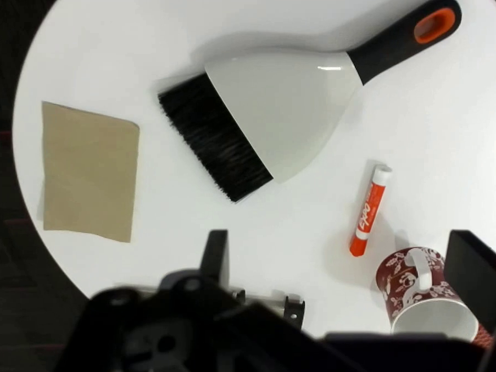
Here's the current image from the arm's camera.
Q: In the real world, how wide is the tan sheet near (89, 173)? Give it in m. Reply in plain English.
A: The tan sheet near (89, 173) is roughly 0.11 m across.
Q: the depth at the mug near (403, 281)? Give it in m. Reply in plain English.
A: The mug near (403, 281) has a depth from the camera of 0.46 m.
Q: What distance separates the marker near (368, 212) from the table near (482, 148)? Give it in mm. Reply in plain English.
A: A string stretched from the marker near (368, 212) to the table near (482, 148) would measure 137 mm.
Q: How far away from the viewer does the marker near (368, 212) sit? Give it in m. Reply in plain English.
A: Along the camera's viewing axis, the marker near (368, 212) is 0.46 m out.
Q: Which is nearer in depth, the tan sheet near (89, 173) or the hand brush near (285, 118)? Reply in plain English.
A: Weighing the tan sheet near (89, 173) against the hand brush near (285, 118) for camera distance, the nearer is the hand brush.
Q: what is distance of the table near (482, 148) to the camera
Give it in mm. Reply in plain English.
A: The estimated depth of the table near (482, 148) from the camera is 433 mm.
